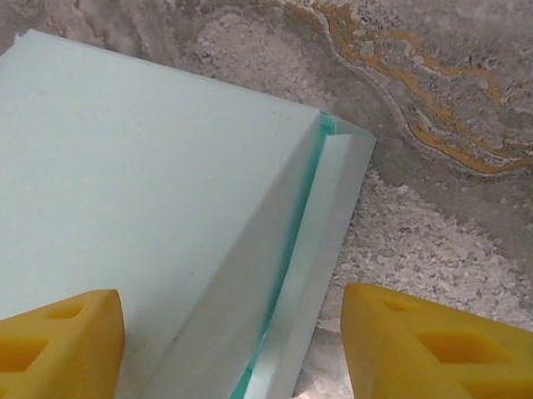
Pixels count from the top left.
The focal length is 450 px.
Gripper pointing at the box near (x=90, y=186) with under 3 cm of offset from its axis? no
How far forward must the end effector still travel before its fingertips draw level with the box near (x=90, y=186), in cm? 4.2
